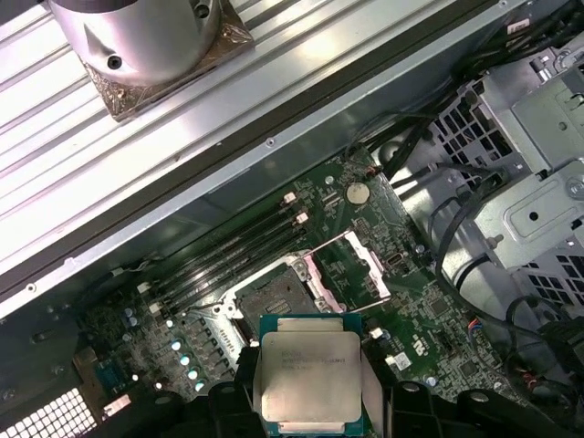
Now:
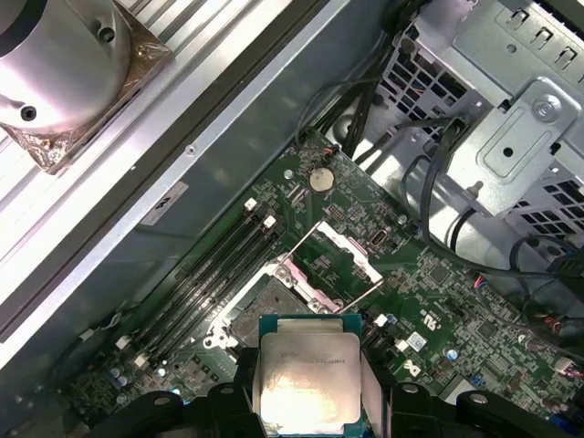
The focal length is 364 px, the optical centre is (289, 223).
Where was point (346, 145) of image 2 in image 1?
[387, 168]
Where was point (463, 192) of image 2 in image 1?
[483, 240]
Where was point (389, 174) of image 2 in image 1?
[418, 205]
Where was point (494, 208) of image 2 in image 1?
[506, 262]
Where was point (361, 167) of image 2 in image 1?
[396, 192]
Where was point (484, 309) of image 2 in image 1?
[470, 350]
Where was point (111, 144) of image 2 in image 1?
[176, 109]
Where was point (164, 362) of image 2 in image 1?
[174, 316]
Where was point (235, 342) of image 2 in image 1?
[241, 316]
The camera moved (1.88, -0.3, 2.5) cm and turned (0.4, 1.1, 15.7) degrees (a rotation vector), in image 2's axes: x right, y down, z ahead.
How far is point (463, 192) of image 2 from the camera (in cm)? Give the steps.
In image 1: (483, 240)
Lens distortion: small
With the camera's turn undone = (483, 240) rotated by (-0.4, -1.1, -15.7) degrees = (472, 191)
Disparity in x = 472 − 463 = 9 px, too small to triangulate
Depth ≈ 22.2 cm
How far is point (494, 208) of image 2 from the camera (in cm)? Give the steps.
In image 1: (506, 262)
Lens distortion: small
With the camera's turn undone = (506, 262) rotated by (-0.4, -1.1, -15.7) degrees = (500, 205)
Disparity in x = 500 − 494 = 6 px, too small to triangulate
Depth ≈ 21.6 cm
